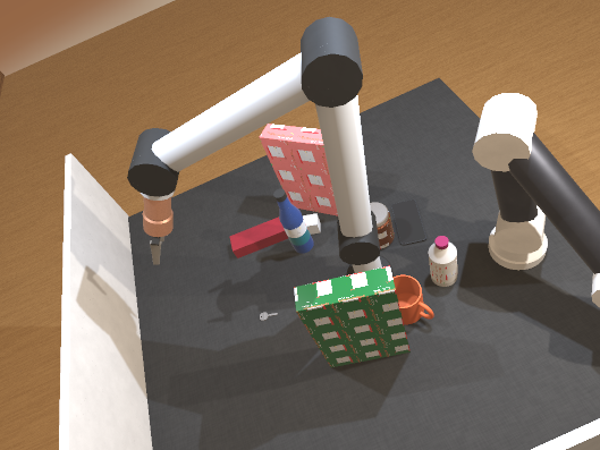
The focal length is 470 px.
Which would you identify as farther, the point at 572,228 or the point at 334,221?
the point at 334,221

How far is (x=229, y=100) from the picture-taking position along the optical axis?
31.02 inches

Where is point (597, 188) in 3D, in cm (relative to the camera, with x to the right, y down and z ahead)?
(144.3, -17.6, 224.2)

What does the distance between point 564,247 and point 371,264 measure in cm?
47.5

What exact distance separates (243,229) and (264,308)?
0.300m

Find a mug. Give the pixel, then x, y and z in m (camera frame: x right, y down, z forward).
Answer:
[408,296], at (0.272, 0.178, 1.155)

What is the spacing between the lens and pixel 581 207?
837mm

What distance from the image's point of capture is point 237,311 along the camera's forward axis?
4.184ft

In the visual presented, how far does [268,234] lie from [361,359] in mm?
463

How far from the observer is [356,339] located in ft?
3.267

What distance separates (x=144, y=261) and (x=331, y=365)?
0.723m

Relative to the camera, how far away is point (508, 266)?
1120 mm

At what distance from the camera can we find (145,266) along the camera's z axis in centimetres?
147.0

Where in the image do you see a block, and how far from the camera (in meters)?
(258, 237), 1.360 meters

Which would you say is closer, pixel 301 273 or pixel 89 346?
pixel 89 346

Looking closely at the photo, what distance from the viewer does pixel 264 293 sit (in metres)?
1.286

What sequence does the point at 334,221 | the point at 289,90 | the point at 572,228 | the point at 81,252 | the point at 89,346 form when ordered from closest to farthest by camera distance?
the point at 289,90 < the point at 572,228 < the point at 89,346 < the point at 81,252 < the point at 334,221

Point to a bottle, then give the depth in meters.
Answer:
[293, 223], 1.226 meters

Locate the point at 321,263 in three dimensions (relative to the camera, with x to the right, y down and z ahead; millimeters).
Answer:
(60, 107, 1293)

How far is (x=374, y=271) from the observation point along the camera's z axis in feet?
2.901

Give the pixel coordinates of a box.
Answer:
[353, 316]
